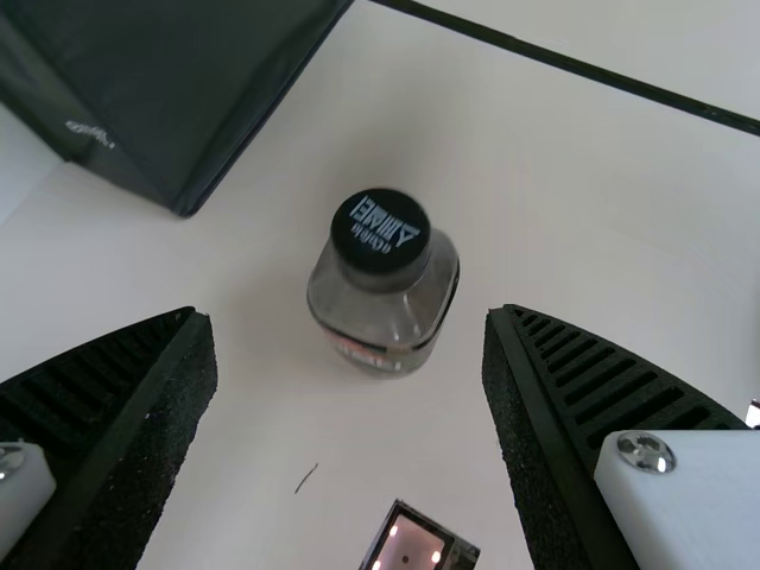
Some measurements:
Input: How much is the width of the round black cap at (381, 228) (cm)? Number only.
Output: 3.6
